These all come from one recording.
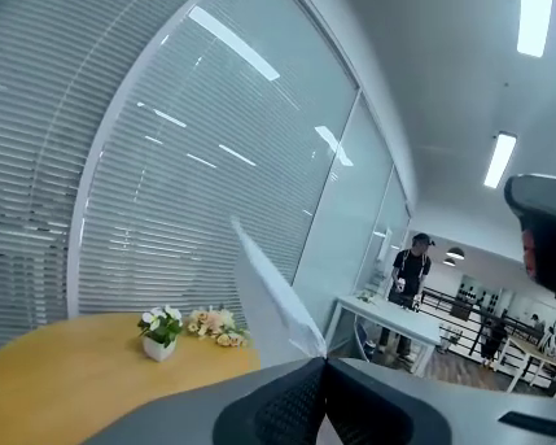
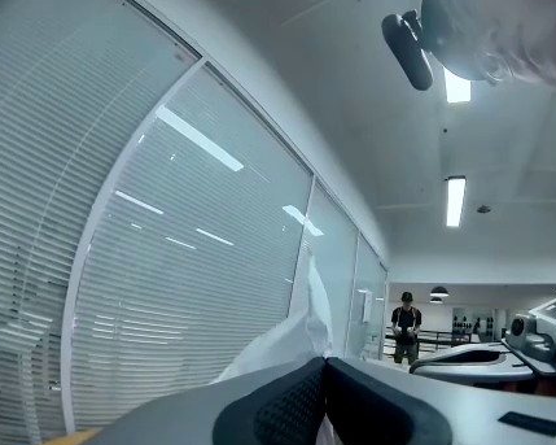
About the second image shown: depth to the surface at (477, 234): 2.59 meters
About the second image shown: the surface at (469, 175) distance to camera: 2.20 meters
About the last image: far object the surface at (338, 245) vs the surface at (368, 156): the surface at (368, 156)
